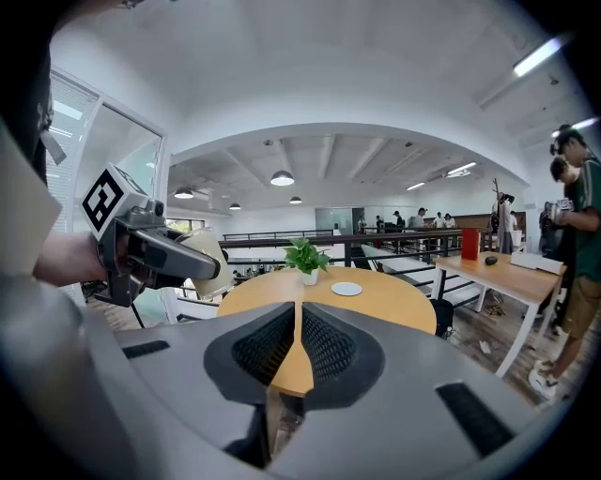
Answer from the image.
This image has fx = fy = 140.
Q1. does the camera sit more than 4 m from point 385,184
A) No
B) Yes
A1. B

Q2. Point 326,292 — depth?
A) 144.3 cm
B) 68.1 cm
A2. B

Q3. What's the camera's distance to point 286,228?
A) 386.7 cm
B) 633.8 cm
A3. B

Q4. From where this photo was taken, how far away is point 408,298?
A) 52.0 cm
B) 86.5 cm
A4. A

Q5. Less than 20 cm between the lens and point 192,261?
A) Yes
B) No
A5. A

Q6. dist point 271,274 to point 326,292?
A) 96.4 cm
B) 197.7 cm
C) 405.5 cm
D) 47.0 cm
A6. D

